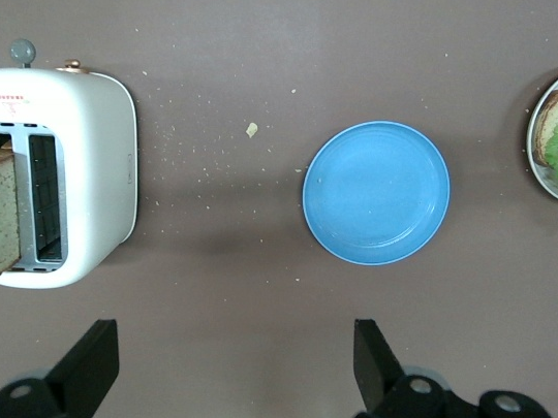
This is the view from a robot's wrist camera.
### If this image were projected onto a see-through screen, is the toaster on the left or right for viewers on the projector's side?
left

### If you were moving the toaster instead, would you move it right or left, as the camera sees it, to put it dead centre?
right

